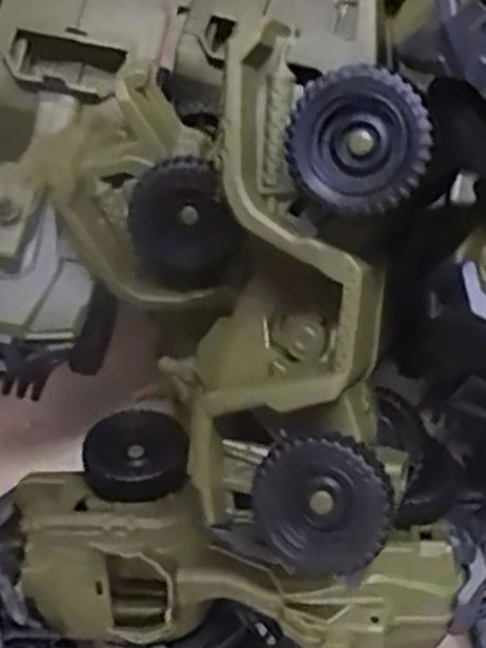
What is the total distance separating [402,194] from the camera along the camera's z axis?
241 mm

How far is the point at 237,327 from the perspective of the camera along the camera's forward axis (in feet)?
0.98

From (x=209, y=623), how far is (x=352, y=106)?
0.798 ft

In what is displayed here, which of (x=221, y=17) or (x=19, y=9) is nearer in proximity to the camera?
(x=19, y=9)

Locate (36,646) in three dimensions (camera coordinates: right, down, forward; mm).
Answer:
(-90, 140, 371)

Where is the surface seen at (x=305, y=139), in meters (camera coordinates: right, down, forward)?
(0.019, -0.056, 0.249)

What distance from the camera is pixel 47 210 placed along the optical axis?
0.34 metres

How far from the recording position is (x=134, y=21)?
1.227 ft

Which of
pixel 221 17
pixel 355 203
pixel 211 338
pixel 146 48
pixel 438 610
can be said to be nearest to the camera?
pixel 355 203

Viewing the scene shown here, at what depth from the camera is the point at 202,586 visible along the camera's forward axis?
0.35 m

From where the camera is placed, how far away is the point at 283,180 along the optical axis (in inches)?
10.46

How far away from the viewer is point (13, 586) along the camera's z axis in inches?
13.80

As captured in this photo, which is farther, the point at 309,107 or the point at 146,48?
the point at 146,48

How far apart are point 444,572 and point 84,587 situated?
145mm

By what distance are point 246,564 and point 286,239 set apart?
0.513 feet

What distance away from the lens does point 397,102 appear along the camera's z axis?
23.5cm

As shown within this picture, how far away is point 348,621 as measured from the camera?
13.01 inches

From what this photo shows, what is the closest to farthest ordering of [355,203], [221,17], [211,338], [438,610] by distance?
[355,203] → [211,338] → [438,610] → [221,17]

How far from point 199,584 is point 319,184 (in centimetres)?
18.4

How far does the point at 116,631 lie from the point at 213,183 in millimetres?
198

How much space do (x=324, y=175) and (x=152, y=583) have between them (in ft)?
0.71

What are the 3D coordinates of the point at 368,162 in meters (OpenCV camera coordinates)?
(0.038, -0.048, 0.247)

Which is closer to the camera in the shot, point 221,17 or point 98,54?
point 98,54
